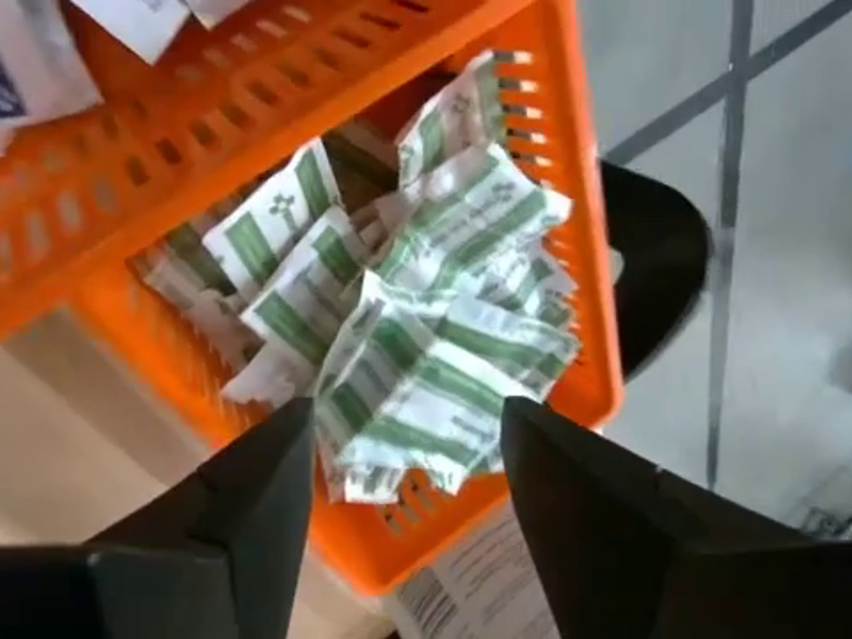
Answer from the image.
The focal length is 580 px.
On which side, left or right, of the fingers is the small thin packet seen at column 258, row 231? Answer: It's left for the small thin packet seen at column 258, row 231.
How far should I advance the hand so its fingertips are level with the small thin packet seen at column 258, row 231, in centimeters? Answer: 2.0 centimeters ahead.
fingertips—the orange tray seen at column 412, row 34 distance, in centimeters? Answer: Distance is 6.9 centimeters.
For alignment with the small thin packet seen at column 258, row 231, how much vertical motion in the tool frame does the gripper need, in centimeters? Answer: Moving 3.1 centimeters up aligns it.
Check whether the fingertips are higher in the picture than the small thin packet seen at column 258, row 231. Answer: No.
